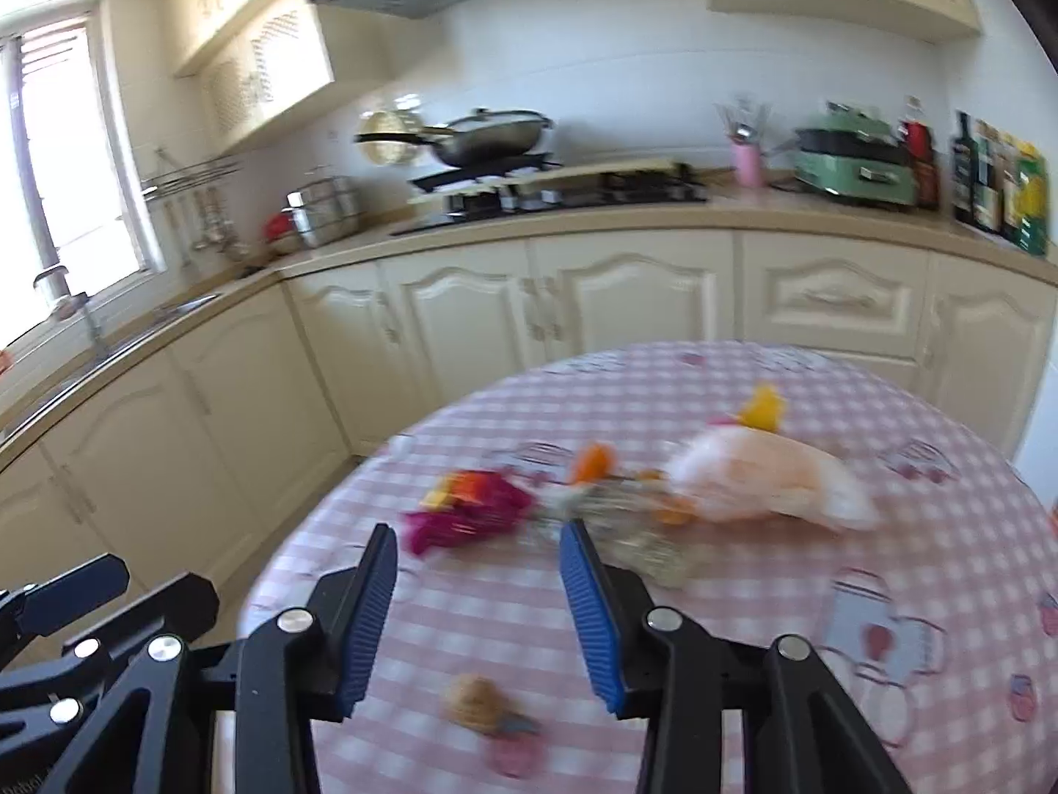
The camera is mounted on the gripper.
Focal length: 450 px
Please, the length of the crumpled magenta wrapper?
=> Maybe 0.078 meters.
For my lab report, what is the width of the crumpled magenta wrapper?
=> Probably around 0.044 meters.
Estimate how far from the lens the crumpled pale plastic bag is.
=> Maybe 0.188 meters.
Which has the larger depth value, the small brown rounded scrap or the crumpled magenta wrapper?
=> The crumpled magenta wrapper, it's more distant.
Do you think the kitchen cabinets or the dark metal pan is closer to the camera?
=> The kitchen cabinets is nearer the lens.
